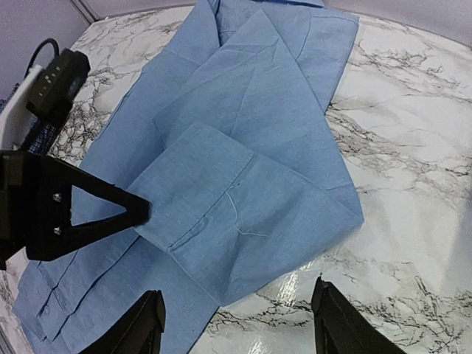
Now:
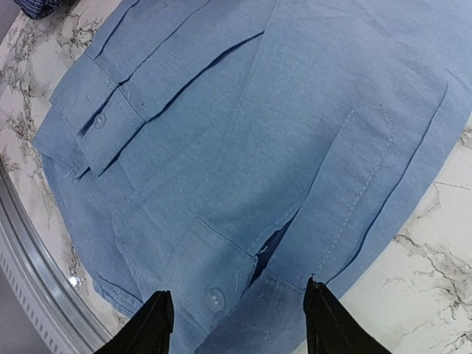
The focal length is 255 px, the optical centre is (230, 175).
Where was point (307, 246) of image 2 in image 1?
out of view
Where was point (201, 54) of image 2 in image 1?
[87, 279]
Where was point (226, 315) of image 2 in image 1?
out of view
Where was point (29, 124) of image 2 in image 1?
[9, 293]
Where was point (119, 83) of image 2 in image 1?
[52, 288]
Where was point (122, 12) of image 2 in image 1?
hidden
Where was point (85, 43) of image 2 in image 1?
hidden
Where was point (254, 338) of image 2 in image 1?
out of view
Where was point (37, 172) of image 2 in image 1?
[19, 328]
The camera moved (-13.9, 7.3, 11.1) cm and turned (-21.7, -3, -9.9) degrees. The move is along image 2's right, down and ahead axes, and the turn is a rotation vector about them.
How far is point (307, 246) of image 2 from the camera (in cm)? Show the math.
Same point in image 1: out of view, so can't triangulate
Depth ~ 12.3 cm
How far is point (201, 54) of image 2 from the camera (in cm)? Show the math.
Same point in image 1: (87, 279)
Lens distortion: too large to triangulate
Depth ~ 15.9 cm
